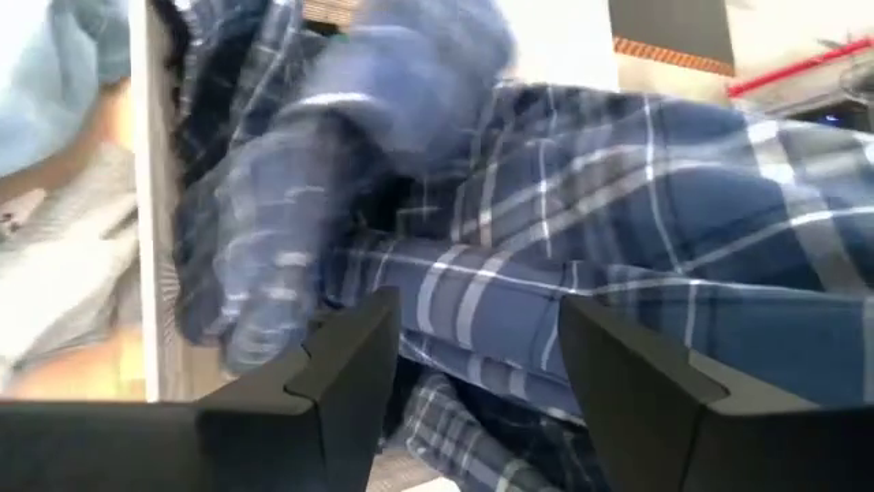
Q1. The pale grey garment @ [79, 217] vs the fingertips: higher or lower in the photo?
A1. The pale grey garment @ [79, 217] is higher in the photo.

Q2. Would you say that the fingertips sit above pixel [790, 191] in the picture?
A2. No.

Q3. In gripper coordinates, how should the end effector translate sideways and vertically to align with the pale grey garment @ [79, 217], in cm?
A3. Move the gripper 26.2 cm to the left and 3.4 cm down.

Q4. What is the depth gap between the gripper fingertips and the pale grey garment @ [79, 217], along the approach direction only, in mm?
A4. It's 202 mm.

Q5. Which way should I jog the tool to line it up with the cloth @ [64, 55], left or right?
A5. The cloth @ [64, 55]? left.

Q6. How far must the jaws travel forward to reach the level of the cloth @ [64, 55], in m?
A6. 0.202 m.

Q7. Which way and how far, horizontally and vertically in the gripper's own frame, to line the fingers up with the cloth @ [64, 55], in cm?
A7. The alignment correction needed for the cloth @ [64, 55] in the end effector's frame is 24.1 cm to the left and 7.2 cm up.

